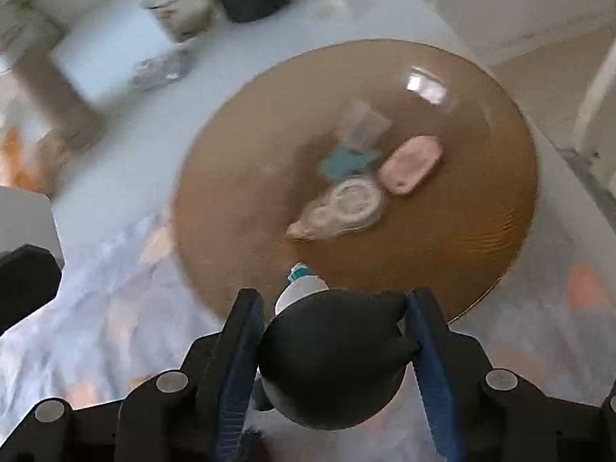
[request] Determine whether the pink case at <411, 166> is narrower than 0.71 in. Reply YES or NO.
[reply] NO
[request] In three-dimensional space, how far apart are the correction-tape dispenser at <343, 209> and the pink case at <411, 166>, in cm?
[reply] 6.6 cm
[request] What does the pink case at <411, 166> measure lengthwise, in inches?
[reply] 2.4 in
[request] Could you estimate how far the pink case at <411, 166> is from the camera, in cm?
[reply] 34.0 cm
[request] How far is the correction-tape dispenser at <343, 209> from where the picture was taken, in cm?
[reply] 33.5 cm
